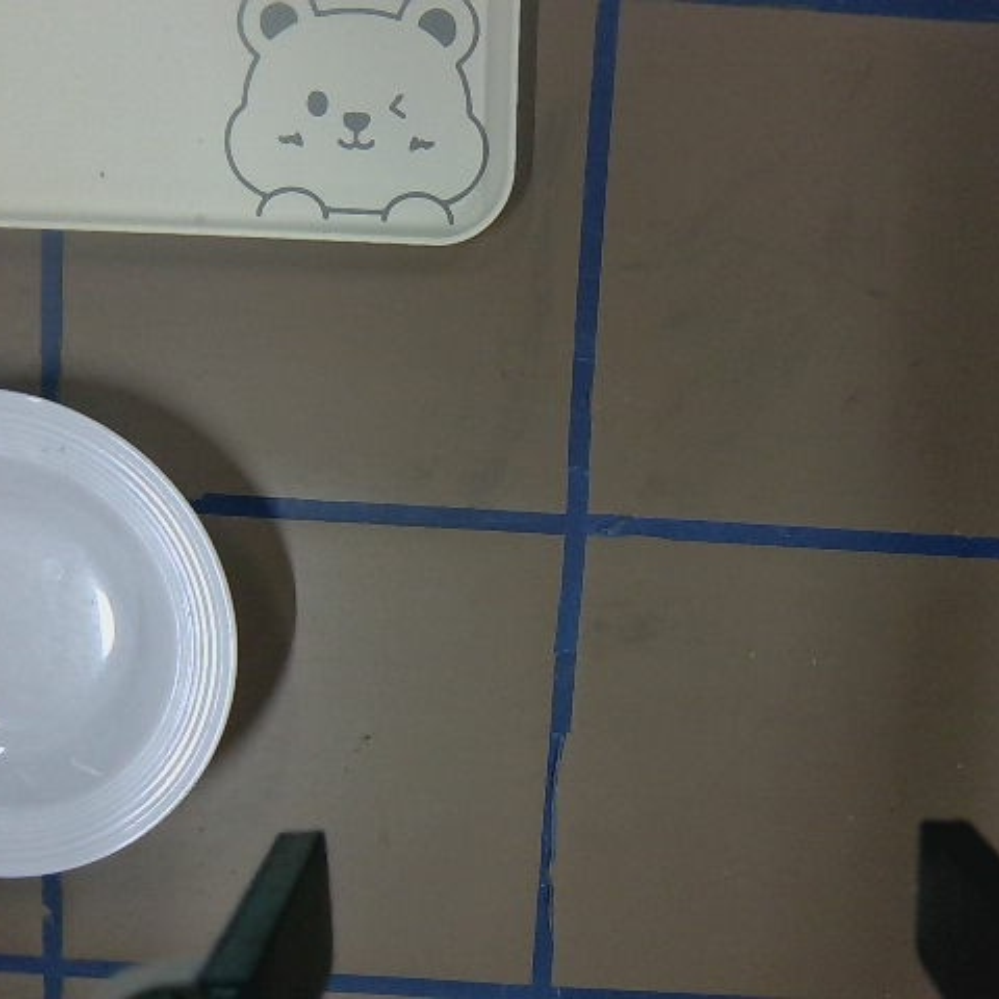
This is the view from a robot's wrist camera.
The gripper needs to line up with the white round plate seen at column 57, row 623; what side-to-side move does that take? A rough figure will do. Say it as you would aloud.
left twenty-four centimetres
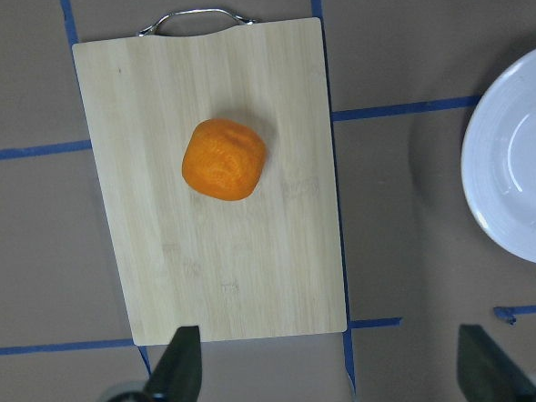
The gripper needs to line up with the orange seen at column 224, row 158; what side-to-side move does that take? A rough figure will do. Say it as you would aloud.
left seven centimetres
